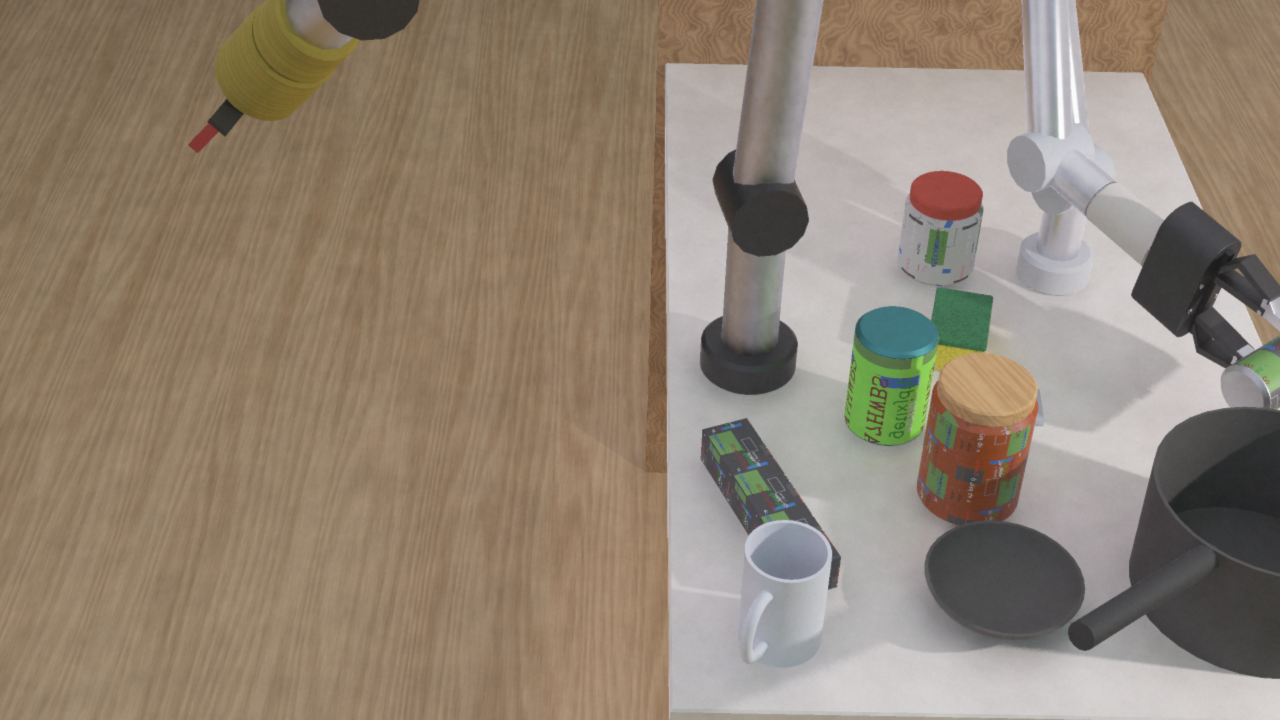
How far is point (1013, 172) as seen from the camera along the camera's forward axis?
5.463ft

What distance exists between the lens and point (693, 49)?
208.2 cm

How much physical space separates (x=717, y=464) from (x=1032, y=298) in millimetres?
435

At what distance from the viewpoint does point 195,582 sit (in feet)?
7.67

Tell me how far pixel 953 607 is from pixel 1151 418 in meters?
0.33

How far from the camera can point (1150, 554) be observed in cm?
137.6

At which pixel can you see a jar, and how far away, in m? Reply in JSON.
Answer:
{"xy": [941, 228], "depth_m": 1.697}

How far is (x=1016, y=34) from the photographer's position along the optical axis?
2066 millimetres

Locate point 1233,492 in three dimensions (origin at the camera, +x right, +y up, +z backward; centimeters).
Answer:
(51.6, -11.5, -148.6)

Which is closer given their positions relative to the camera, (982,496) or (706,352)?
(982,496)

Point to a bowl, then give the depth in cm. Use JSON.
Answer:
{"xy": [1004, 580], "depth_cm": 142.4}

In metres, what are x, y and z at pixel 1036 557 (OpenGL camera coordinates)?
(0.332, -0.165, -1.431)

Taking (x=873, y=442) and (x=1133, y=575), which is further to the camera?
(x=873, y=442)

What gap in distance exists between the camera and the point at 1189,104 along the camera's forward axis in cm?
338.2

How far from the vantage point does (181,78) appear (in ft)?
11.12

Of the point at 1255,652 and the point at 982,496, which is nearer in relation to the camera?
the point at 1255,652

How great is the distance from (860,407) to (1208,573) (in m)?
0.36

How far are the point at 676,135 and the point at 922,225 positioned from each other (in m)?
0.38

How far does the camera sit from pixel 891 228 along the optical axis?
71.94 inches
